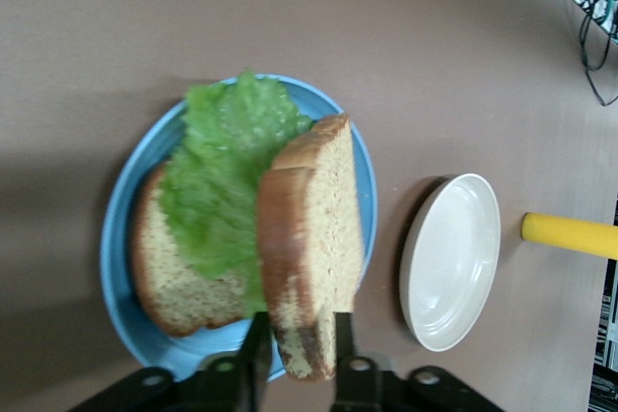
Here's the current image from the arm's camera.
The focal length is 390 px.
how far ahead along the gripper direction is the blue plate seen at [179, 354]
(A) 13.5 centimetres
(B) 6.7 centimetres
(B) 6.7 centimetres

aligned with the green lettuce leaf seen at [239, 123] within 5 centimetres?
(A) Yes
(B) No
(B) No

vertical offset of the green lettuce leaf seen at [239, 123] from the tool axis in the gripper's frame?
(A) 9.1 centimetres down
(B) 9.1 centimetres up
(B) 9.1 centimetres up

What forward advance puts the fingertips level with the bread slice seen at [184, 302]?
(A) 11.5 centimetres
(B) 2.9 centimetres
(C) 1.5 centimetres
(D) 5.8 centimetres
(D) 5.8 centimetres

